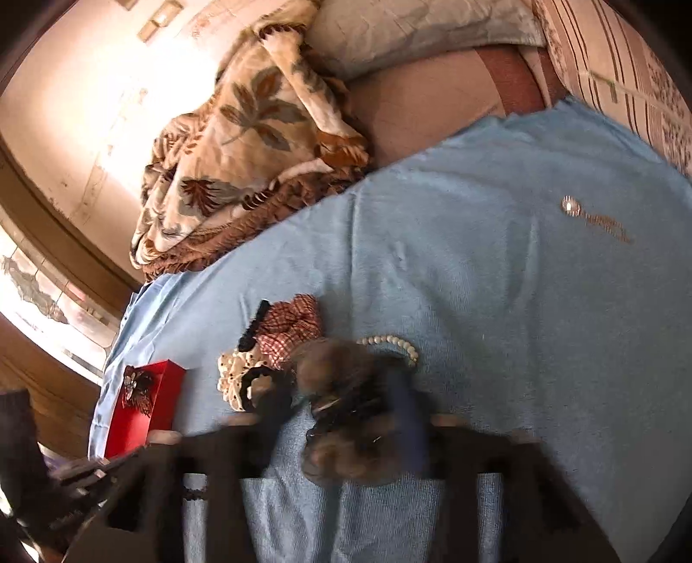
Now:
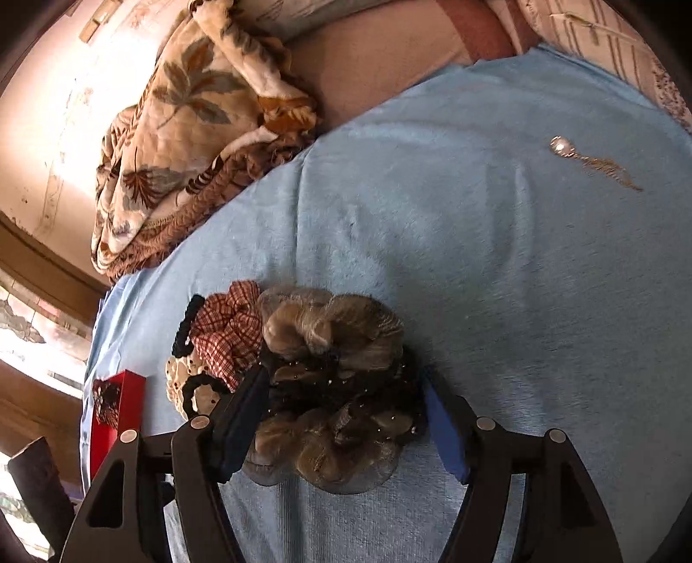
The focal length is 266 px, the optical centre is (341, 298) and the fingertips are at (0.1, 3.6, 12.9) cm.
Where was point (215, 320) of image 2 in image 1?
[280, 323]
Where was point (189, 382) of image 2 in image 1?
[249, 373]
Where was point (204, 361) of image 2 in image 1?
[266, 356]
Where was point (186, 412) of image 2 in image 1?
[240, 400]
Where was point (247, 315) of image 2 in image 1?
[309, 322]
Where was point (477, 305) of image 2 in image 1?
[491, 336]
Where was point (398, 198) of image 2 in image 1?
[438, 242]
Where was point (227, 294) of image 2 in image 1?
[291, 304]
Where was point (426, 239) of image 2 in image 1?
[457, 278]
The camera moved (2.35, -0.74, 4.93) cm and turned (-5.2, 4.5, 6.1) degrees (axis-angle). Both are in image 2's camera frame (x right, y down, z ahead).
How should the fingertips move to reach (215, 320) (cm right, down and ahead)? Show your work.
Same point in image 1: (280, 323)
Lens distortion: too large to triangulate
Depth ≈ 18.7 cm
Right of the camera ≈ -9.6 cm
Down from the camera ≈ 1.7 cm
Offset = (right, down, depth) - fingertips = (-9.6, 1.7, 18.7) - (0.1, 3.6, 12.9) = (-9.7, -1.9, 5.8) cm
Between the fingers? no
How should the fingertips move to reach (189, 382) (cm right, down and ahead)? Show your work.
Same point in image 1: (249, 373)
Lens distortion: too large to triangulate
Depth ≈ 17.7 cm
Right of the camera ≈ -12.0 cm
Down from the camera ≈ 6.6 cm
Offset = (right, down, depth) - fingertips = (-12.0, 6.6, 17.7) - (0.1, 3.6, 12.9) = (-12.1, 3.0, 4.8) cm
Between the fingers? no
